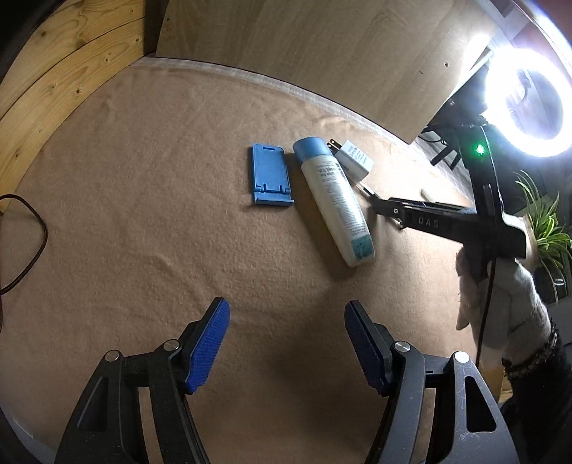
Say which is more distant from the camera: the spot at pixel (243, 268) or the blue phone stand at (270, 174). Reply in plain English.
The blue phone stand at (270, 174) is the farther one.
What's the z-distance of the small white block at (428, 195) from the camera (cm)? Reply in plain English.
34.4 cm from the camera.
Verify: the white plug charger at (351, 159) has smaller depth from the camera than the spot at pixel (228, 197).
No
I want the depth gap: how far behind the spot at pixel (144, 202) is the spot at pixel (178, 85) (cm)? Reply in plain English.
The gap is 7.1 cm.
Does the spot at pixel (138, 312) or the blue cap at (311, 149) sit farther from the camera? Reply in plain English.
the blue cap at (311, 149)
